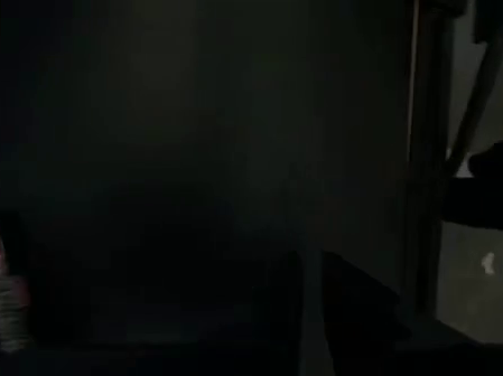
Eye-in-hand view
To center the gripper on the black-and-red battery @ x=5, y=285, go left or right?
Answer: left
